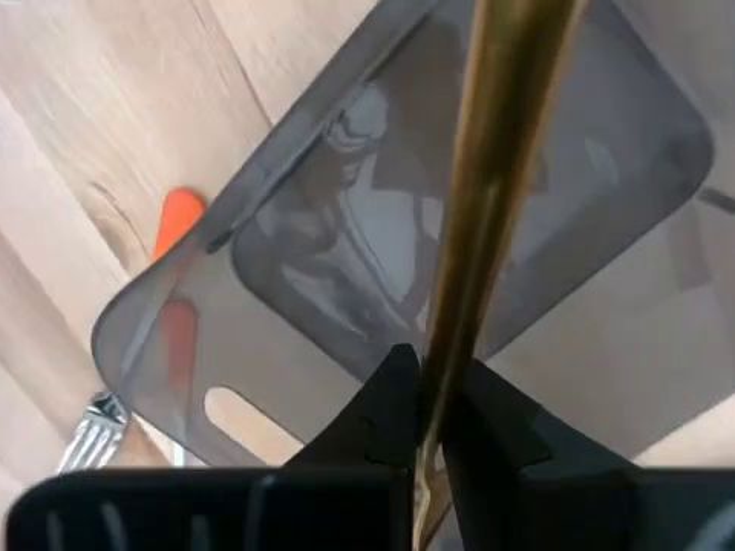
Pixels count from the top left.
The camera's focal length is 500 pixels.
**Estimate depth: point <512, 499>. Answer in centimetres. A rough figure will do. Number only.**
6

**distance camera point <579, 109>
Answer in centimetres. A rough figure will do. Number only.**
18

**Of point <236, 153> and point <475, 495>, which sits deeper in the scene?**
point <236, 153>

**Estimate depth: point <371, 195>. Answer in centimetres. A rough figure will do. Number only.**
20

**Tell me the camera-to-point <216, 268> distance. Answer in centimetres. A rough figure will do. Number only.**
22

